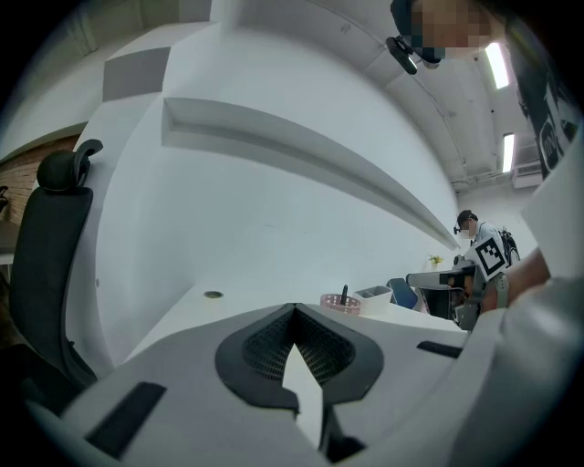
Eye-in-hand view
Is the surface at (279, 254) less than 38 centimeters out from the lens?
No
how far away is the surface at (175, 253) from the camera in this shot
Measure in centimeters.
45.3 centimeters, roughly.
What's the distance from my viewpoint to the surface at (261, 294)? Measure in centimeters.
About 53.2 centimeters.
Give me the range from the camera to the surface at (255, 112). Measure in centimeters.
It's about 45.9 centimeters away.
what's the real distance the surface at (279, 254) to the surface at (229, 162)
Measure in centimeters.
47.8 centimeters
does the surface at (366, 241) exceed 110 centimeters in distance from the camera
No
